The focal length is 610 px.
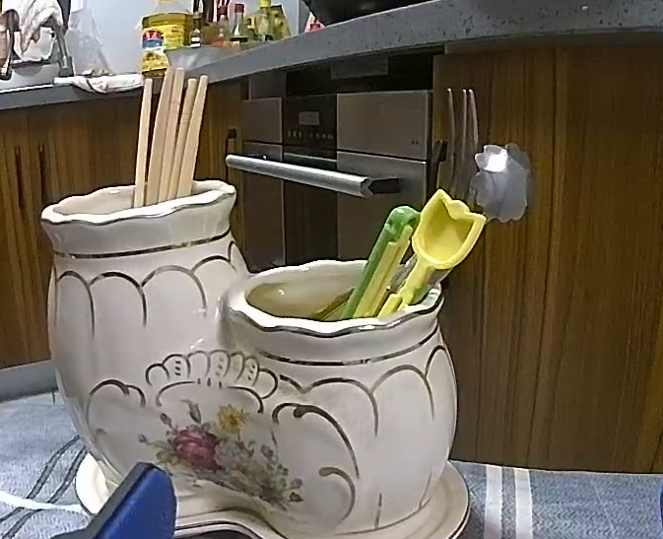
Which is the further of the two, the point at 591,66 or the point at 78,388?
the point at 591,66

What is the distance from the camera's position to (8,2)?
1.51m

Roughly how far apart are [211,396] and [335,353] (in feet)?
0.18

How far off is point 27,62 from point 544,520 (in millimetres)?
1886

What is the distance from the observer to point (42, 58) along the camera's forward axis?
5.458 ft

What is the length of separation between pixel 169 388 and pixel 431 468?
10.2 cm

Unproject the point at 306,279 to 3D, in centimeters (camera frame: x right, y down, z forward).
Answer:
(-1.0, 0.4, 25.6)

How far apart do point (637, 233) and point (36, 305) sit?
1.45 m

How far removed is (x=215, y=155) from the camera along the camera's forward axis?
126.8 centimetres

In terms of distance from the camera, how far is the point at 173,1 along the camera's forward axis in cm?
183.2

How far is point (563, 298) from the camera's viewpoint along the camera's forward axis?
0.48m

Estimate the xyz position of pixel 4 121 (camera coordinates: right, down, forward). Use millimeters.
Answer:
(-811, -365, 1306)

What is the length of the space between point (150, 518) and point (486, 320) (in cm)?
50.5

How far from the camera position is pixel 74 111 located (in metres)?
1.39

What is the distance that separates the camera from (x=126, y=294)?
21.3cm

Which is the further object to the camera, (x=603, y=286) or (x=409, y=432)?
(x=603, y=286)

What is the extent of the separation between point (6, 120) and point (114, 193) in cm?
129.5

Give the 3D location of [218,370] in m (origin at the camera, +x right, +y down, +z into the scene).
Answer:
(-0.042, 0.036, 0.217)

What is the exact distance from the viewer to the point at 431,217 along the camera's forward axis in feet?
0.69

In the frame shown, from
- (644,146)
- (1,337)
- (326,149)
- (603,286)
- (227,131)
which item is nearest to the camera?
(644,146)

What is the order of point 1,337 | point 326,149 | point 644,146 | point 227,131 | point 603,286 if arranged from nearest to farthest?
point 644,146 → point 603,286 → point 326,149 → point 227,131 → point 1,337

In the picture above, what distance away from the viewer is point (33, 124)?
1.34 meters

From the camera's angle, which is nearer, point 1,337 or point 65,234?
point 65,234
